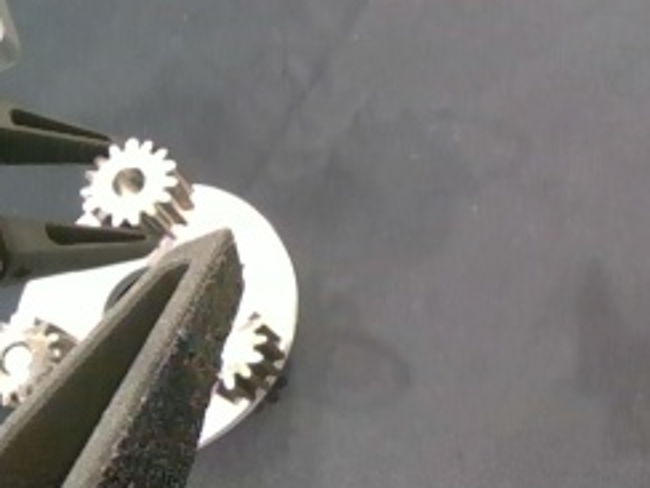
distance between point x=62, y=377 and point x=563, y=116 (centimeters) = 36.7
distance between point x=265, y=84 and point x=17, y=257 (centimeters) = 18.0
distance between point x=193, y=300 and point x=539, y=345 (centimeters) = 29.7
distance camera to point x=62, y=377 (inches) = 3.9
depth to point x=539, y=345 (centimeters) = 38.2
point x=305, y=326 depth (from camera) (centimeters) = 41.9
